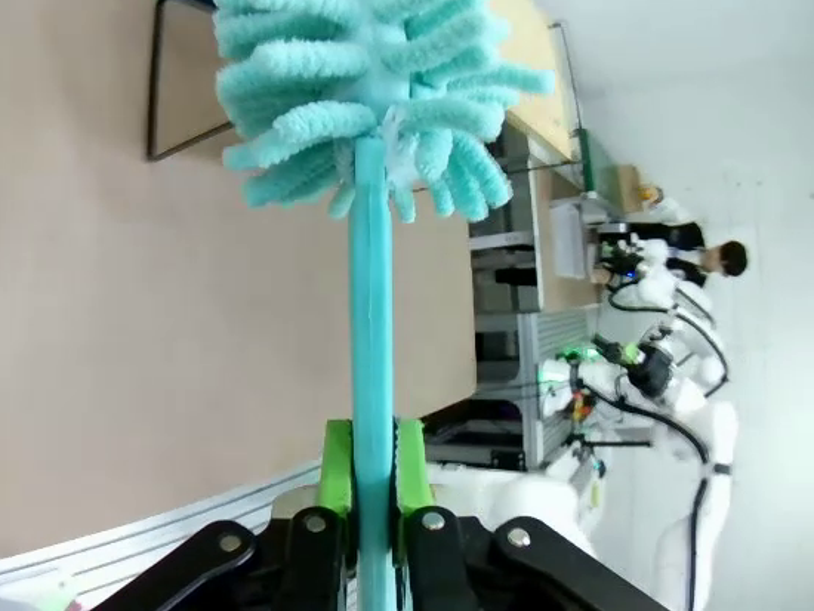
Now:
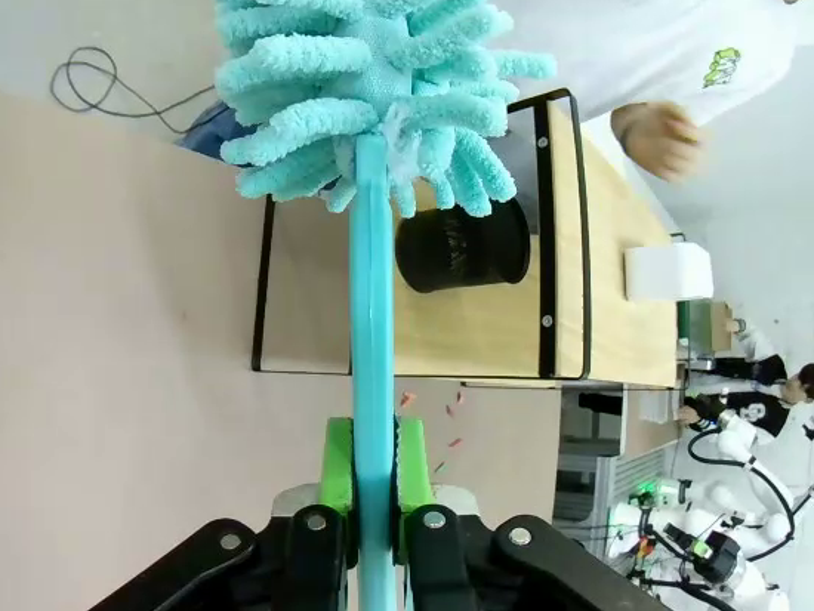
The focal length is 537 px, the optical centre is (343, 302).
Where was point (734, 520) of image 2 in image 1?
[663, 333]
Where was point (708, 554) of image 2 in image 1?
[640, 357]
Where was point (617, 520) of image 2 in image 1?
[547, 376]
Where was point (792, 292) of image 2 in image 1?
[702, 161]
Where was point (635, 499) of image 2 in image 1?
[563, 357]
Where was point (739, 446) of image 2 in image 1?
[661, 293]
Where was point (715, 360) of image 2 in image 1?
[629, 223]
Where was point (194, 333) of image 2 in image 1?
[87, 121]
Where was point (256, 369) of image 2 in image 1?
[151, 158]
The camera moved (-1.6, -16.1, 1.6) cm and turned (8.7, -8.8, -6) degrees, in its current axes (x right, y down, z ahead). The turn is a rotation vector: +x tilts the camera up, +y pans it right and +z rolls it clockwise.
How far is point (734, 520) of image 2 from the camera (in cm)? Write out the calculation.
Match in image 1: (663, 333)
Lens distortion: too large to triangulate
Estimated depth: about 78.8 cm
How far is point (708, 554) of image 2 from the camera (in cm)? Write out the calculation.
Match in image 1: (640, 357)
Lens distortion: too large to triangulate
Estimated depth: about 72.7 cm
